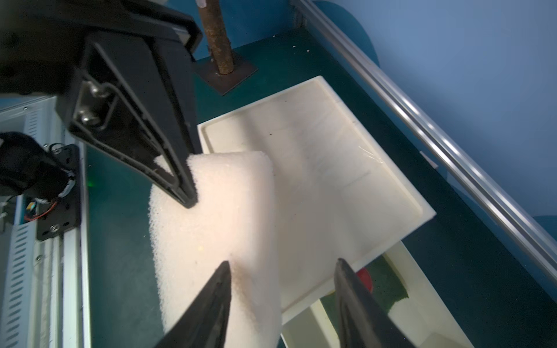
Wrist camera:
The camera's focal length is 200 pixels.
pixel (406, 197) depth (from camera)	202 mm
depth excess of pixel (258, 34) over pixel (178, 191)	556 mm
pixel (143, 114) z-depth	97 mm
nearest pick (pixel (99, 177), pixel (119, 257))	pixel (119, 257)
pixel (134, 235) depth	394 mm
